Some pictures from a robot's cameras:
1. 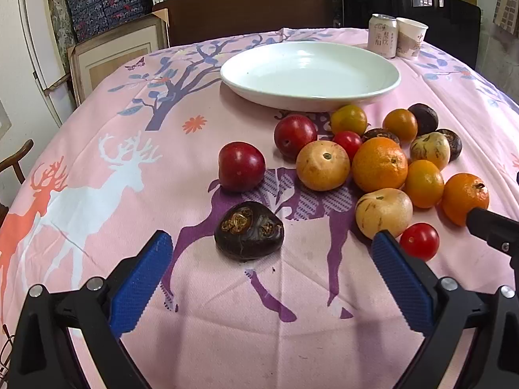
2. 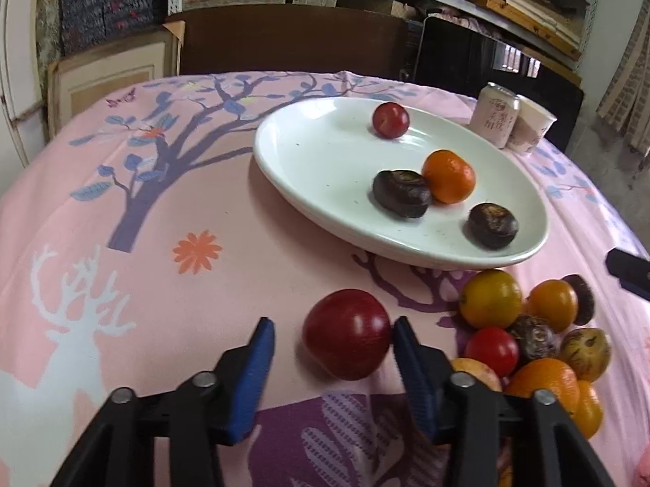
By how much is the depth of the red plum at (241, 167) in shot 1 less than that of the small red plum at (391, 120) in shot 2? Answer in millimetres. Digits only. 94
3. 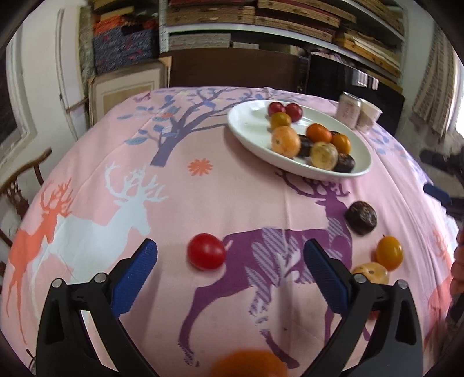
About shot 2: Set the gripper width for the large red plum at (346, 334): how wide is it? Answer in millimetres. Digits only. 37
